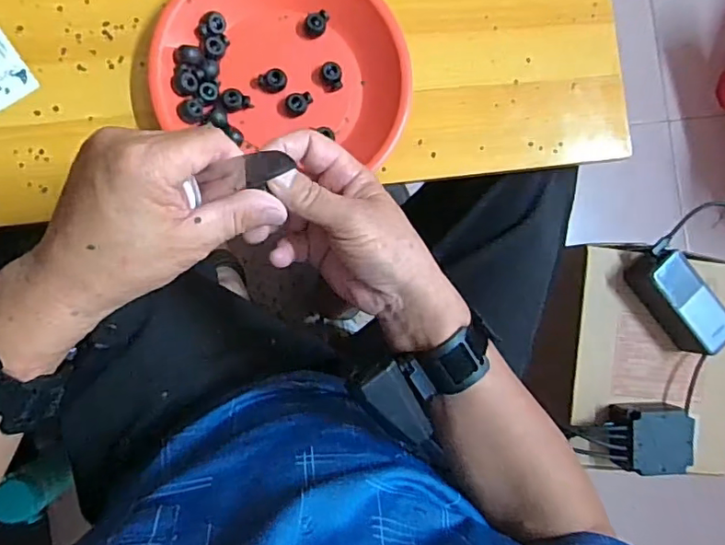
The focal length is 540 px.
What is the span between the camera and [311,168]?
1.162 feet

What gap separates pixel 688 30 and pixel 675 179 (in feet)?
0.898

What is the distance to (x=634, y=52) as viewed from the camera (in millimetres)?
1015

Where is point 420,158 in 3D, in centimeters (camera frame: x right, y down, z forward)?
(5.0, -9.7, 46.1)

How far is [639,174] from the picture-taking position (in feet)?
3.444

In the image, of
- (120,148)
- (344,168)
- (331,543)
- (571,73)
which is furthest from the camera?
(571,73)

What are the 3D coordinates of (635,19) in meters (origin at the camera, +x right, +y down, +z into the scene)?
(0.507, -0.469, 1.005)

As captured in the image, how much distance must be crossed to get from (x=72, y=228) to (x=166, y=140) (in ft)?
0.215

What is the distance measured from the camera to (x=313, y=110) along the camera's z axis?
0.448 metres

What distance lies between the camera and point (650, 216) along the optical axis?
1.055 m

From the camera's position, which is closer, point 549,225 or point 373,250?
point 373,250

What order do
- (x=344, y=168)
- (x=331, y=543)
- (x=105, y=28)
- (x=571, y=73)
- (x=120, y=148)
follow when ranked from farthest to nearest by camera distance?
(x=571, y=73) → (x=105, y=28) → (x=344, y=168) → (x=331, y=543) → (x=120, y=148)

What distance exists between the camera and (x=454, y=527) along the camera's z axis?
351 mm

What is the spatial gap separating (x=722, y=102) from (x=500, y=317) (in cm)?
79.6

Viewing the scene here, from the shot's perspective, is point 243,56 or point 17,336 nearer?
point 17,336

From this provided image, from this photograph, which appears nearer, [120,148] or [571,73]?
[120,148]

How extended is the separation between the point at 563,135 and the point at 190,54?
1.041ft

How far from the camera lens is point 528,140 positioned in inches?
18.64

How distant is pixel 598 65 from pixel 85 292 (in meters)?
0.447

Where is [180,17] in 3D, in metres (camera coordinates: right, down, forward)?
(-0.139, -0.195, 0.414)

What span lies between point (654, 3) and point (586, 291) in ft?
2.165

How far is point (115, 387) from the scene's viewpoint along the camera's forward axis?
1.521 ft

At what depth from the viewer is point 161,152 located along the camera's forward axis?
0.886 feet
